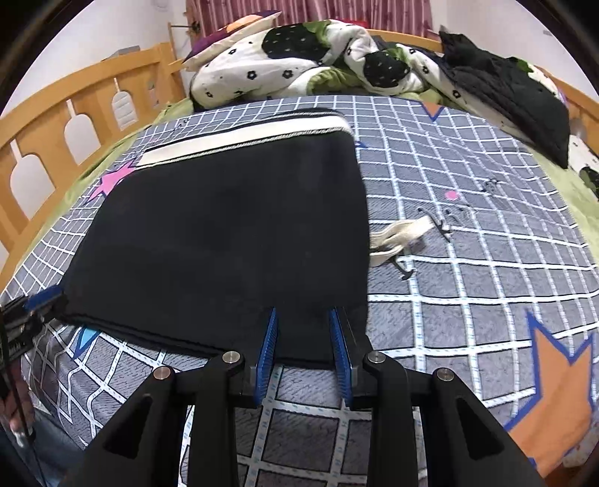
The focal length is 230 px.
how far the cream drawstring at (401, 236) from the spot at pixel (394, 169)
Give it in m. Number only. 0.136
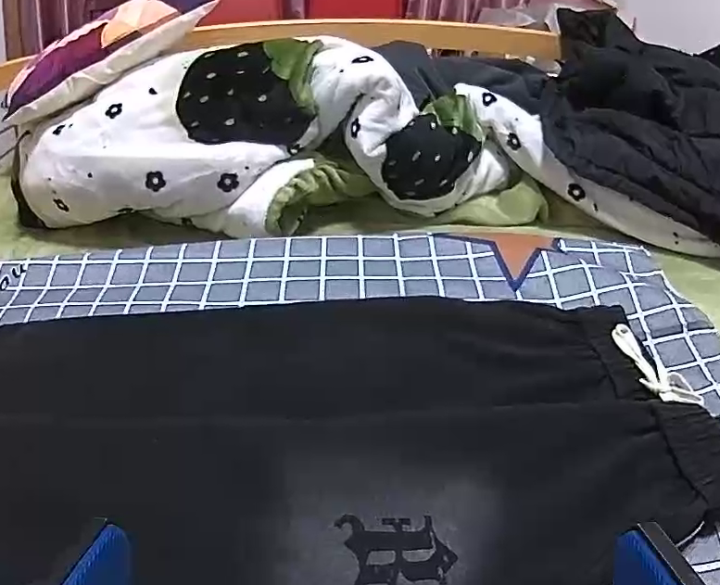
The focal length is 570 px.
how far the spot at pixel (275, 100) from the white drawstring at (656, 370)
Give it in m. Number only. 0.536
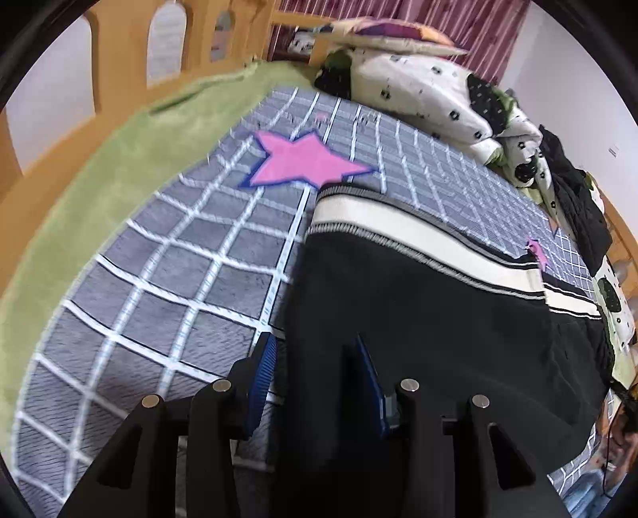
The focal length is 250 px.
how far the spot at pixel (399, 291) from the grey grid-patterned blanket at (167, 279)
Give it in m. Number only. 0.148
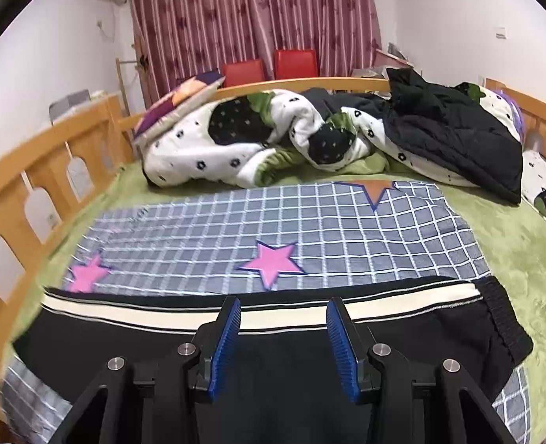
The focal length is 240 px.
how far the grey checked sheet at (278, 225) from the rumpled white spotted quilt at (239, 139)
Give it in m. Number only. 0.273
